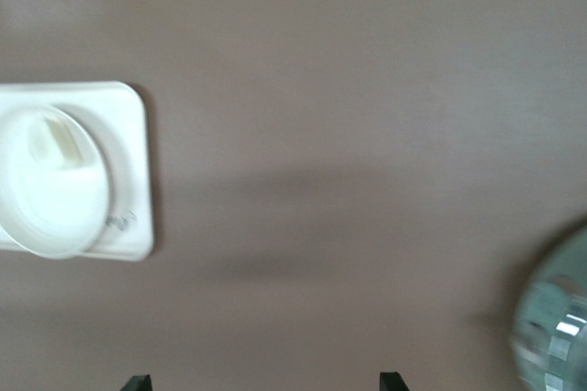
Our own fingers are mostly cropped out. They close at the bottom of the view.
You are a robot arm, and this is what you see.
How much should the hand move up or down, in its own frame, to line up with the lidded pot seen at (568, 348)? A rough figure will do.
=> down: 0.04 metres
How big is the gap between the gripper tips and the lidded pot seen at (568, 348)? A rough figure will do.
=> around 0.27 metres
